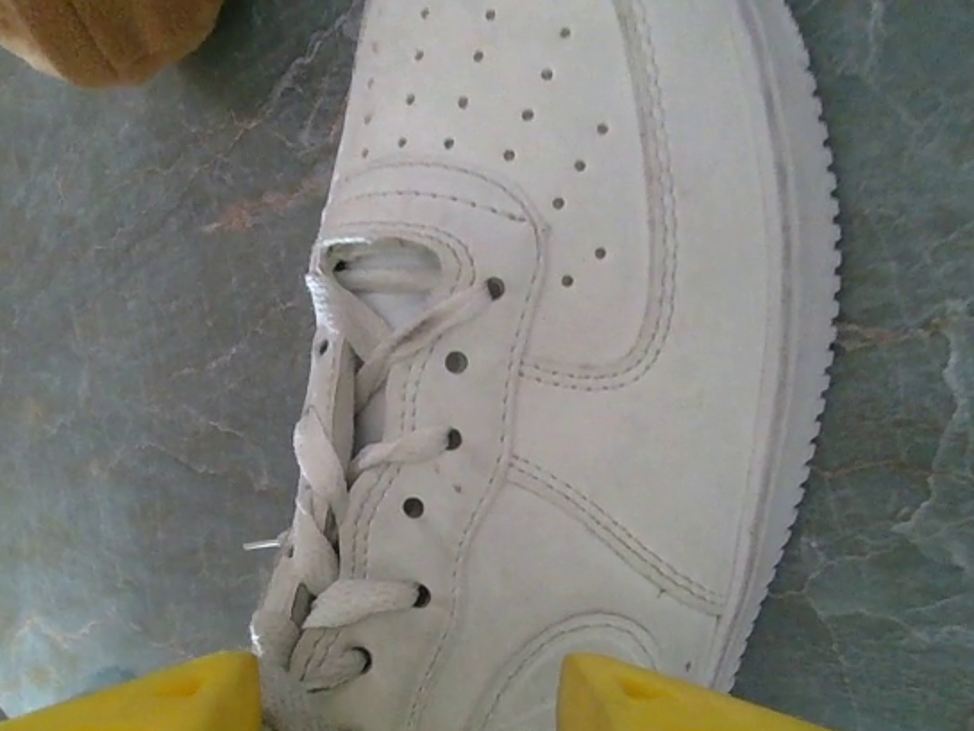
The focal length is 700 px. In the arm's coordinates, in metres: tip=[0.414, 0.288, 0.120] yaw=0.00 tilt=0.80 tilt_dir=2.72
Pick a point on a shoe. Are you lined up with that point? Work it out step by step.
Shoe: pixel (574, 263)
Where the gripper would land if lowered straight down: (533, 618)
Gap right in the image ~ -0.001 m
Gap up in the image ~ 0.057 m
Image right, in the arm's axes = (cos(yaw), sin(yaw)) = (cos(0.00), sin(0.00)) = (1.000, 0.000)
Image up, in the arm's axes = (-sin(yaw), cos(yaw)) = (0.000, 1.000)
Move = gap right * image right + gap up * image up = -0.001 * (1.000, 0.000) + 0.057 * (0.000, 1.000) = (-0.001, 0.057) m
Goal = tip + move = (0.414, 0.288) + (-0.001, 0.057) = (0.413, 0.345) m
Distance to move = sqrt((-0.001)**2 + 0.057**2) = 0.057 m
Lined up (within 0.02 m)? 0.057 >= 0.02, so no
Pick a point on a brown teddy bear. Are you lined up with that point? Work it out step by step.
Brown teddy bear: pixel (90, 43)
Where the gripper would land if lowered straight down: (533, 618)
Gap right in the image ~ -0.169 m
Gap up in the image ~ 0.132 m
Image right, in the arm's axes = (cos(yaw), sin(yaw)) = (cos(0.00), sin(0.00)) = (1.000, 0.000)
Image up, in the arm's axes = (-sin(yaw), cos(yaw)) = (0.000, 1.000)
Move = gap right * image right + gap up * image up = -0.169 * (1.000, 0.000) + 0.132 * (0.000, 1.000) = (-0.169, 0.132) m
Goal = tip + move = (0.414, 0.288) + (-0.169, 0.132) = (0.245, 0.420) m
Distance to move = sqrt((-0.169)**2 + 0.132**2) = 0.214 m
Lined up (within 0.02 m)? 0.214 >= 0.02, so no
